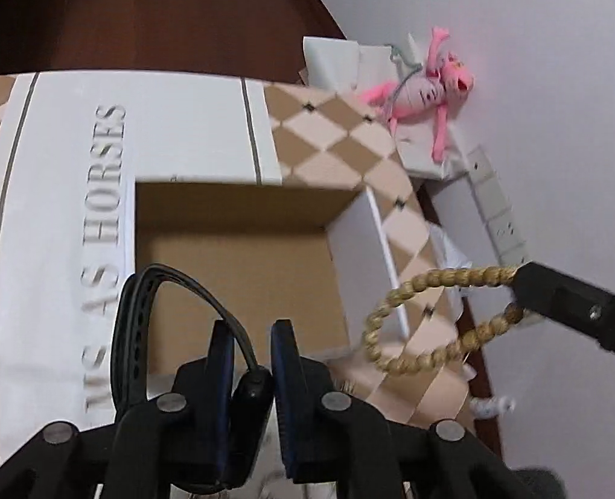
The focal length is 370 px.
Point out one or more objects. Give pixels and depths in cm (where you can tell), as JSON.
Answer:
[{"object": "black looped strap band", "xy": [149, 300]}, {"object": "open white cardboard box", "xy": [235, 240], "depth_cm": 29.9}]

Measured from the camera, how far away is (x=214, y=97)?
352 millimetres

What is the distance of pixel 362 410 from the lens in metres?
0.080

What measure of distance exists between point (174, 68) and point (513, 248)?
102.6 cm

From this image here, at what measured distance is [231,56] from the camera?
104.4 centimetres

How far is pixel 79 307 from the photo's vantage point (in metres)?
0.226

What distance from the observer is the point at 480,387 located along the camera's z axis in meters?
0.869

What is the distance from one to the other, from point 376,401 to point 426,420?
0.064 meters

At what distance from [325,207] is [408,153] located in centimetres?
63.8

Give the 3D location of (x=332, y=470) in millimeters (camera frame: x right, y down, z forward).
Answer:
(7, 49, 71)

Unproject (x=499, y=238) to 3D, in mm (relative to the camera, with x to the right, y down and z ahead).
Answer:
(474, -22, 823)

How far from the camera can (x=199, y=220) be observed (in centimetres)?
27.7

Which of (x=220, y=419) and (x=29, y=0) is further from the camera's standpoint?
(x=29, y=0)

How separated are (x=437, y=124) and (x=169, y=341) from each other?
0.854 metres

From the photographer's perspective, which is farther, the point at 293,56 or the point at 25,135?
the point at 293,56

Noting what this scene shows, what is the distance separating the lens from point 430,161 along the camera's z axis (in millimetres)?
888

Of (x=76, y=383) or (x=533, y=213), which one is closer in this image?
(x=76, y=383)

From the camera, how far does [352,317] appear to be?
30.8 cm
